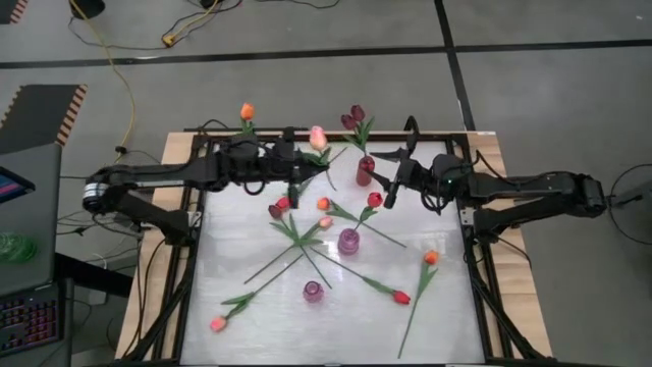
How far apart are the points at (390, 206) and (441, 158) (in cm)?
15.8
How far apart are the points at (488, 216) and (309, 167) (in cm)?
52.6
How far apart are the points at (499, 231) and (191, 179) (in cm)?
80.2
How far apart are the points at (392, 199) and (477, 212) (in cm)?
32.8
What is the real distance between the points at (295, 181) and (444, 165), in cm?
31.7
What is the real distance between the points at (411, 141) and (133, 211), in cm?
67.5
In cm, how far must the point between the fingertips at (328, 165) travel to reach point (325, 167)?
1.1
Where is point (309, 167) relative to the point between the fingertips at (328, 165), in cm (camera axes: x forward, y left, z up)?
-2.2, 4.3, -0.6
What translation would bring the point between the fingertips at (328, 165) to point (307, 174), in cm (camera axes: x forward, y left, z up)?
-0.3, 4.9, -2.1
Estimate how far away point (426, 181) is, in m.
0.745
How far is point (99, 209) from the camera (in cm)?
68.1
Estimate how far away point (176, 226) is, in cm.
88.9
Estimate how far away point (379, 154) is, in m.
0.798
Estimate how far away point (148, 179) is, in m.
0.658
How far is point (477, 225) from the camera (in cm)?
91.9
